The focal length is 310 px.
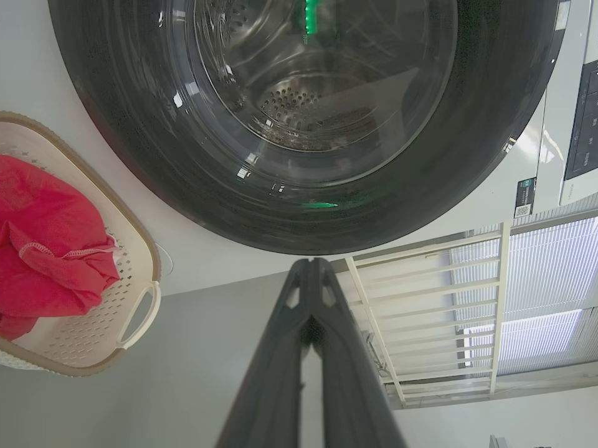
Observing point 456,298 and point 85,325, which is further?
point 456,298

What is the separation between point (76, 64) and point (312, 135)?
0.881ft

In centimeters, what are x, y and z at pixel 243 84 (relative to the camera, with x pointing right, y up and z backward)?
(-6.5, 16.5, -36.6)

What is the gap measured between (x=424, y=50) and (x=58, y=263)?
0.456 meters

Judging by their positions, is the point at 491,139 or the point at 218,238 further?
the point at 218,238

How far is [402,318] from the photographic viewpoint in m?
1.921

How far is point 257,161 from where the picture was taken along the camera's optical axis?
1.378ft

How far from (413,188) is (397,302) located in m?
1.596

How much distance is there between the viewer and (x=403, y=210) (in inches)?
15.45

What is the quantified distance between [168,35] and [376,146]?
0.265 meters

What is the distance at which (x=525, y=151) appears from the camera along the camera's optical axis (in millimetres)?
371

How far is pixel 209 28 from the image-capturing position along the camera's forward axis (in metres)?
0.329

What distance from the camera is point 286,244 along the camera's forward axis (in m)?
0.433

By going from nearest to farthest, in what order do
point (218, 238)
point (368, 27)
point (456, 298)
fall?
1. point (368, 27)
2. point (218, 238)
3. point (456, 298)

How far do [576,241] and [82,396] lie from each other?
7.330ft

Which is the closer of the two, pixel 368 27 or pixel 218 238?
pixel 368 27

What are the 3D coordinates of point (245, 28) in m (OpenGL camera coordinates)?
(-0.056, 0.206, -0.325)

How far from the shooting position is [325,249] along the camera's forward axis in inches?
17.14

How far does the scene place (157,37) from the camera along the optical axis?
1.065 ft

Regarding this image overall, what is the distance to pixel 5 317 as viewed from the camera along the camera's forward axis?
35.5 centimetres

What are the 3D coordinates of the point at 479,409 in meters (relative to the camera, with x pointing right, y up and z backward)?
(1.436, -1.477, -2.236)

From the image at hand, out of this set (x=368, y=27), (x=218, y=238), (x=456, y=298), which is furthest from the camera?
(x=456, y=298)

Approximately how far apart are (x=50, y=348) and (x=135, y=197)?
0.250 m
